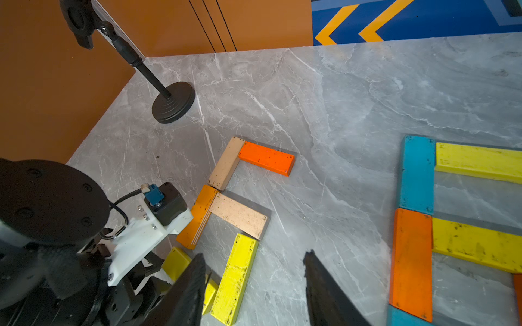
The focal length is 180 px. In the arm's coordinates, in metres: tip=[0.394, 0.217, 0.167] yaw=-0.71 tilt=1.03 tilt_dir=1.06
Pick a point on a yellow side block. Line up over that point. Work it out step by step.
Yellow side block: at (465, 237)
Going straight down, the gripper lands at: (296, 271)
Gap right in the picture ≈ 0.164 m
Gap up in the picture ≈ 0.026 m
Picture right, in the arm's axes = (cos(yaw), sin(yaw)) = (cos(-0.71), sin(-0.71)) = (0.758, -0.652)
Picture up, in the arm's axes = (-sin(yaw), cos(yaw)) = (0.652, 0.758)
Move = gap right · picture right + gap up · picture up = 0.164 · (0.758, -0.652) + 0.026 · (0.652, 0.758) = (0.141, -0.087) m
Target = tip + move = (0.394, 0.217) + (0.141, -0.087) = (0.535, 0.130) m
Length of the move = √(0.141² + (-0.087)²) = 0.166 m
Already lined up (within 0.02 m)? 0.166 ≥ 0.02, so no
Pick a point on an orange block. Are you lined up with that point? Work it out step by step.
Orange block: at (410, 280)
Going straight down, the gripper lands at: (296, 271)
Gap right in the picture ≈ 0.108 m
Gap up in the picture ≈ -0.007 m
Picture right, in the arm's axes = (cos(yaw), sin(yaw)) = (cos(-0.71), sin(-0.71)) = (0.758, -0.652)
Picture up, in the arm's axes = (-sin(yaw), cos(yaw)) = (0.652, 0.758)
Move = gap right · picture right + gap up · picture up = 0.108 · (0.758, -0.652) + (-0.007) · (0.652, 0.758) = (0.077, -0.076) m
Target = tip + move = (0.394, 0.217) + (0.077, -0.076) = (0.471, 0.141) m
Length of the move = √(0.077² + (-0.076)²) = 0.108 m
Lined up (within 0.02 m)? 0.108 ≥ 0.02, so no
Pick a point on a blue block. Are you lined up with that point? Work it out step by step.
Blue block: at (416, 186)
Going straight down, the gripper lands at: (296, 271)
Gap right in the picture ≈ 0.143 m
Gap up in the picture ≈ 0.076 m
Picture right, in the arm's axes = (cos(yaw), sin(yaw)) = (cos(-0.71), sin(-0.71)) = (0.758, -0.652)
Picture up, in the arm's axes = (-sin(yaw), cos(yaw)) = (0.652, 0.758)
Move = gap right · picture right + gap up · picture up = 0.143 · (0.758, -0.652) + 0.076 · (0.652, 0.758) = (0.158, -0.036) m
Target = tip + move = (0.394, 0.217) + (0.158, -0.036) = (0.552, 0.181) m
Length of the move = √(0.158² + (-0.036)²) = 0.162 m
Lined up (within 0.02 m)? 0.162 ≥ 0.02, so no
